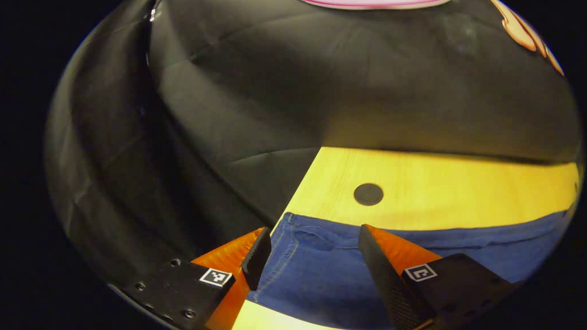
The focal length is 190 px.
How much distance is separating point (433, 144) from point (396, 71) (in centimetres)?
13.8

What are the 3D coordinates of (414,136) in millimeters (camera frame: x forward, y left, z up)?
(219, -176, 46)

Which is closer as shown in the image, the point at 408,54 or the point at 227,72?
the point at 408,54

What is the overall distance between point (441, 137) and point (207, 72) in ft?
1.413

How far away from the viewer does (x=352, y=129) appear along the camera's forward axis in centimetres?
27.0

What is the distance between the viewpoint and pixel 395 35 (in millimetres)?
120

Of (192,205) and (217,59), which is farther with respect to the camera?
(192,205)

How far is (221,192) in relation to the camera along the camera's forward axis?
525 mm

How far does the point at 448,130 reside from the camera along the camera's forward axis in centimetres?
17.7

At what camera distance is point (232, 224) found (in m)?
0.549

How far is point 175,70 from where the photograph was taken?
31.4 centimetres

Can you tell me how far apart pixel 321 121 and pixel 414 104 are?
0.492ft

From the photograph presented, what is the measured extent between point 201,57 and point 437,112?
41.2cm

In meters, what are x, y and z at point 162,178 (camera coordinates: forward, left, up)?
(0.390, 0.347, -0.043)

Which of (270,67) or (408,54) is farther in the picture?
(270,67)

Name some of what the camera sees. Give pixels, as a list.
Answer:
- table [431, 193]

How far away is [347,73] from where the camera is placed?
189 mm

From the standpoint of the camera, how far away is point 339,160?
297mm
